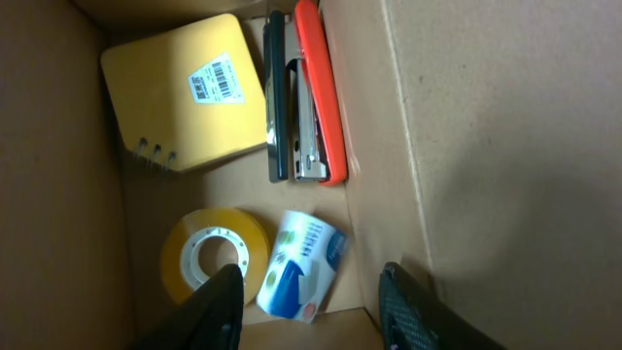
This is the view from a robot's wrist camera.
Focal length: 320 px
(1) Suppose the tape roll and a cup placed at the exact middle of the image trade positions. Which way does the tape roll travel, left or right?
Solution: right
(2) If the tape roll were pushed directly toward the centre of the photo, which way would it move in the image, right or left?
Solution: right
